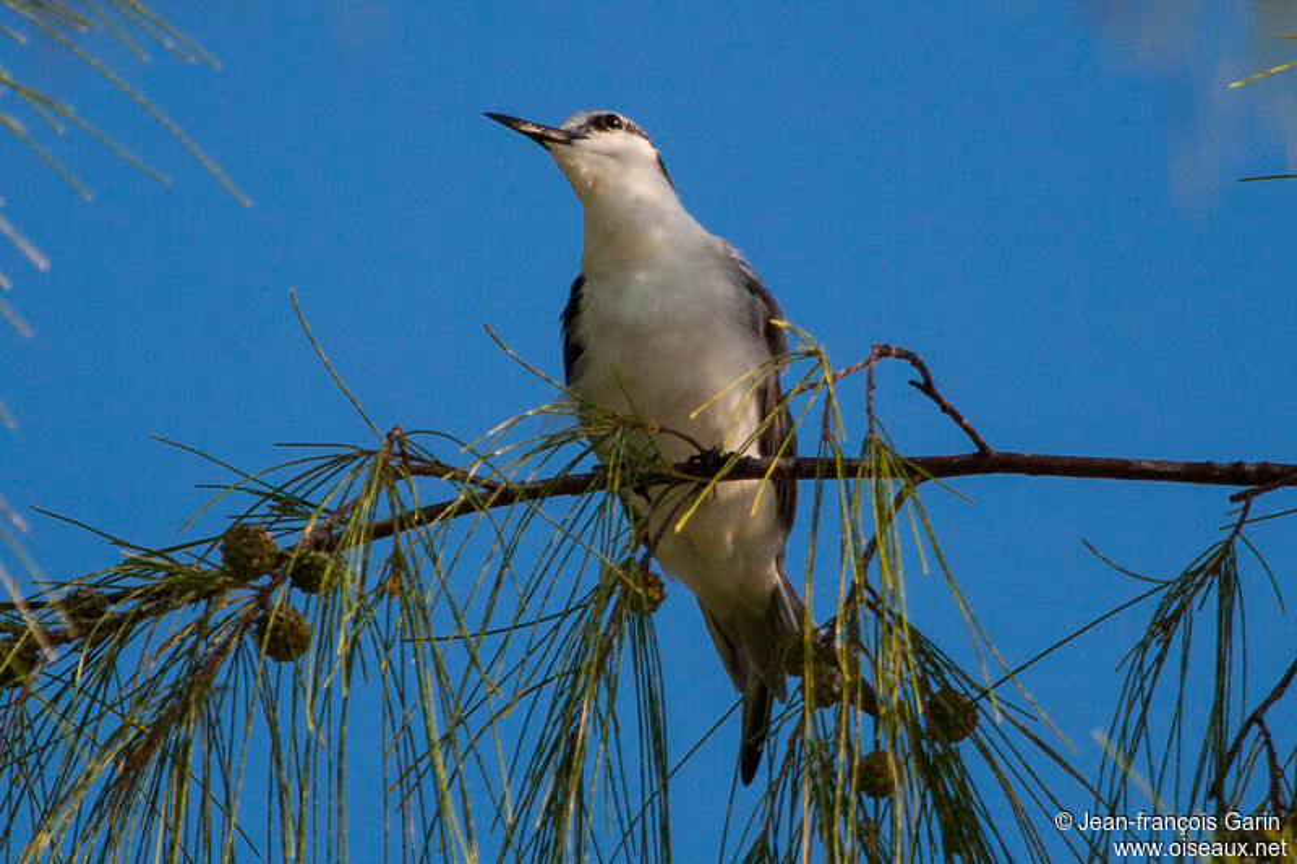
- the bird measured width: 2 inches
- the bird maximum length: 7 inches
